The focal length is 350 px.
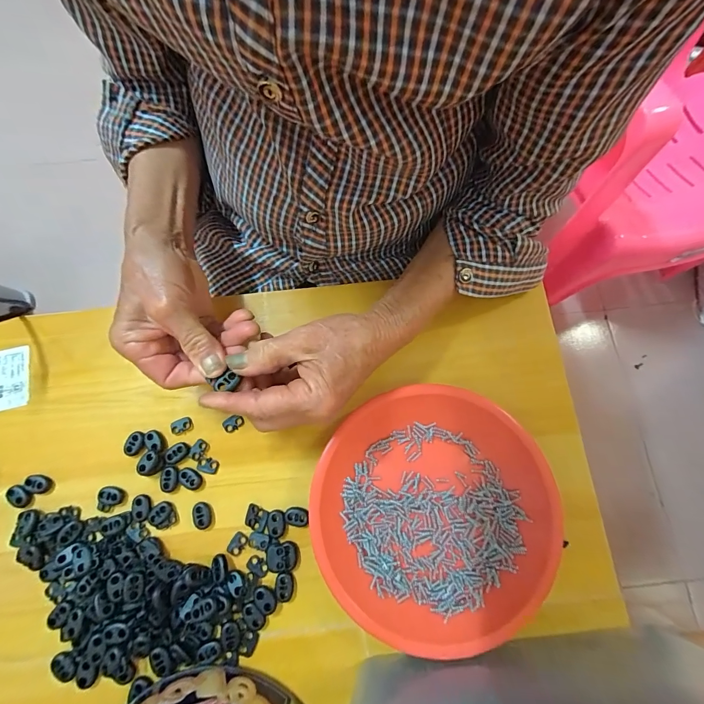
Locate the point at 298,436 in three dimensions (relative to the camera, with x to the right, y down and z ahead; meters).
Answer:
(-0.050, 0.079, 0.325)

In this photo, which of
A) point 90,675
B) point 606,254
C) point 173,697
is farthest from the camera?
point 606,254

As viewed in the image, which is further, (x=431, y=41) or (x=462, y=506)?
(x=462, y=506)

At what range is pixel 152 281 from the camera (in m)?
0.250

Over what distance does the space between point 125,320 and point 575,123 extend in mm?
320

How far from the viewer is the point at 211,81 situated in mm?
276

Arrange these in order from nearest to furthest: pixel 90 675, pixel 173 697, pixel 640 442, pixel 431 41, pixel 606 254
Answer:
1. pixel 431 41
2. pixel 173 697
3. pixel 90 675
4. pixel 606 254
5. pixel 640 442

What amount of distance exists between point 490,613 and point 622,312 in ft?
2.726

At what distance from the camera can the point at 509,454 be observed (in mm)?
299

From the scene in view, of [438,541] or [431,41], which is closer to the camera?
[431,41]

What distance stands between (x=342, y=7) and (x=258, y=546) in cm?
34.9

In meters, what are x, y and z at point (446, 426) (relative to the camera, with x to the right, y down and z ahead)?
(0.085, 0.067, 0.315)

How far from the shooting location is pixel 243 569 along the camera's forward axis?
293 mm

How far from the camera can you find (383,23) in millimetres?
156

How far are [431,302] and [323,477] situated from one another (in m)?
0.169

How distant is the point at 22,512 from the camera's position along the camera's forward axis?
0.304m

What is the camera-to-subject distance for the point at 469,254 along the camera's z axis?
11.94 inches

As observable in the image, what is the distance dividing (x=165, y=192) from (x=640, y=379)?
0.976 m

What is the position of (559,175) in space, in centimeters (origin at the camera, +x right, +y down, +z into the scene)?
(15.3, -13.1, 25.9)

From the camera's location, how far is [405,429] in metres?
0.316

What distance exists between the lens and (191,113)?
32.9cm

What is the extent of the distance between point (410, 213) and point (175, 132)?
223 mm

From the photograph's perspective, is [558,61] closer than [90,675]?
Yes
